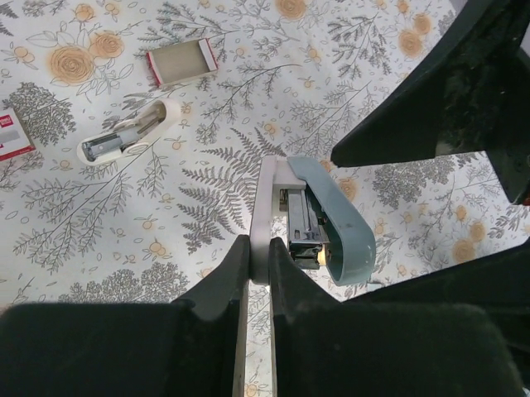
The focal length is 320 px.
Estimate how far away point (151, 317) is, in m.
0.034
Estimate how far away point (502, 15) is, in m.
0.120
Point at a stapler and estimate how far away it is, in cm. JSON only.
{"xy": [131, 136], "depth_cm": 30.9}
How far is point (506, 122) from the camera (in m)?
0.145
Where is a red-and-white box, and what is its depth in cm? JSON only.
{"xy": [15, 141], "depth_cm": 28.7}
